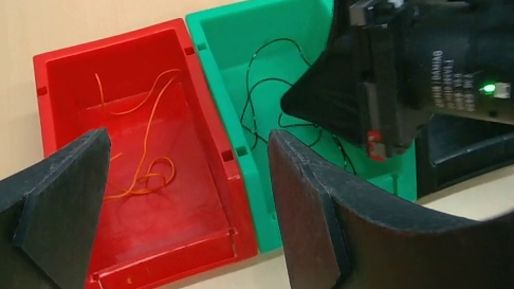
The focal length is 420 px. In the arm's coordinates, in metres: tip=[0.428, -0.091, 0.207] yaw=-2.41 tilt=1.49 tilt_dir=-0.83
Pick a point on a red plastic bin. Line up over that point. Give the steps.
Red plastic bin: at (181, 231)
Going straight down, the gripper lands at: (206, 242)
Gap right in the picture ≈ -0.022 m
Gap up in the picture ≈ 0.019 m
Picture right, in the arm's axes = (cos(yaw), sin(yaw)) = (cos(-2.41), sin(-2.41)) = (-0.744, -0.668)
Picture up, in the arm's axes = (-sin(yaw), cos(yaw)) = (0.668, -0.744)
Move = gap right × picture right + gap up × picture up = -0.022 × (-0.744, -0.668) + 0.019 × (0.668, -0.744) = (0.029, 0.001) m
Goal = tip + move = (0.428, -0.091) + (0.029, 0.001) = (0.457, -0.090) m
Length of the move = √(0.029² + 0.001²) = 0.029 m
Lined up before moving (within 0.02 m)? 0.029 ≥ 0.02, so no
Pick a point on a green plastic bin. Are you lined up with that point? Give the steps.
Green plastic bin: at (227, 33)
Going straight down, the gripper lands at: (206, 242)
Gap right in the picture ≈ 0.019 m
Gap up in the picture ≈ 0.164 m
Picture right, in the arm's axes = (cos(yaw), sin(yaw)) = (cos(-2.41), sin(-2.41)) = (-0.744, -0.668)
Picture up, in the arm's axes = (-sin(yaw), cos(yaw)) = (0.668, -0.744)
Move = gap right × picture right + gap up × picture up = 0.019 × (-0.744, -0.668) + 0.164 × (0.668, -0.744) = (0.095, -0.135) m
Goal = tip + move = (0.428, -0.091) + (0.095, -0.135) = (0.523, -0.226) m
Length of the move = √(0.095² + (-0.135)²) = 0.165 m
Lined up (within 0.02 m)? 0.165 ≥ 0.02, so no
